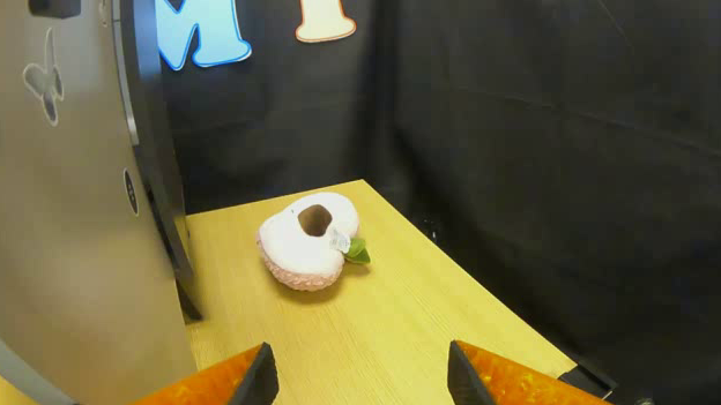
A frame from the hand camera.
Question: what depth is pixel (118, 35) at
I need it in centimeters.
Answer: Somewhere near 27.1 cm.

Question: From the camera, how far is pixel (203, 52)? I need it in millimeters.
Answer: The camera is 774 mm from pixel (203, 52).

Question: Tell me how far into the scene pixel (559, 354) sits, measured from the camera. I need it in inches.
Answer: It's about 16.5 in away.

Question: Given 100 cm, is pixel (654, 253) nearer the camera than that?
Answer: Yep.

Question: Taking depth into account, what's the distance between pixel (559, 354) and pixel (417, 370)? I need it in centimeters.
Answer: roughly 20.3 cm

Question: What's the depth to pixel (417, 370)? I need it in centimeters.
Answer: That's 42.3 cm.

